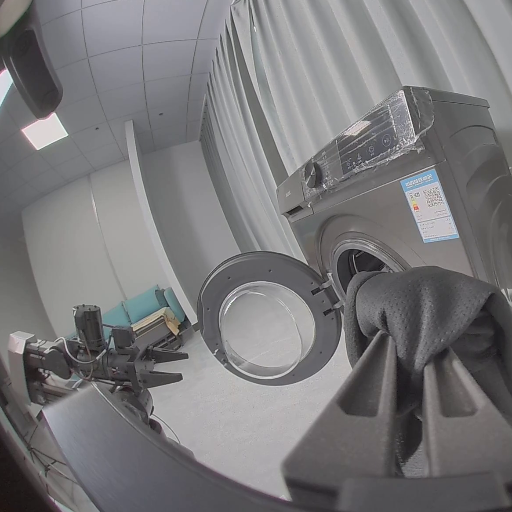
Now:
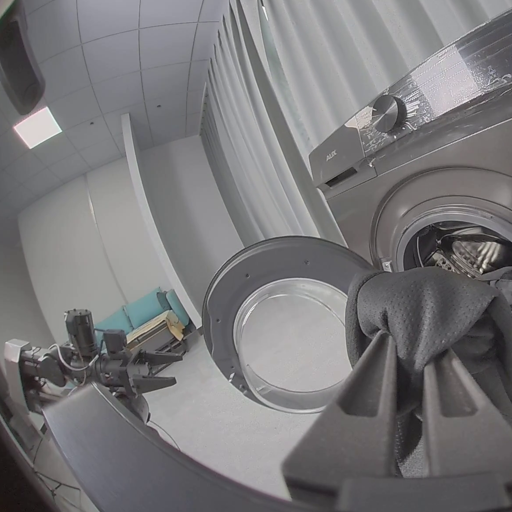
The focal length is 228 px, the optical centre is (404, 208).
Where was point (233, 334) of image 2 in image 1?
[218, 320]
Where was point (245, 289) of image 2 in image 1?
[228, 287]
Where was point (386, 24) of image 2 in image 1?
[354, 62]
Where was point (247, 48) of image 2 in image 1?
[241, 71]
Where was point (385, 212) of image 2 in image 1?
[323, 238]
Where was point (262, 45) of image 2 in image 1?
[254, 70]
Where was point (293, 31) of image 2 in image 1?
[280, 60]
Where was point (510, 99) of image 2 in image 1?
[371, 176]
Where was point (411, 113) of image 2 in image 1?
[325, 177]
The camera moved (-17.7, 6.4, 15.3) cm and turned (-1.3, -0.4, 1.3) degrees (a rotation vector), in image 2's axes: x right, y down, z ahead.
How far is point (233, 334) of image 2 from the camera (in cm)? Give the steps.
In image 1: (218, 320)
Lens distortion: too large to triangulate
Depth ≈ 37.6 cm
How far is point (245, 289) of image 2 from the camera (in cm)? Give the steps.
In image 1: (228, 287)
Lens distortion: too large to triangulate
Depth ≈ 39.1 cm
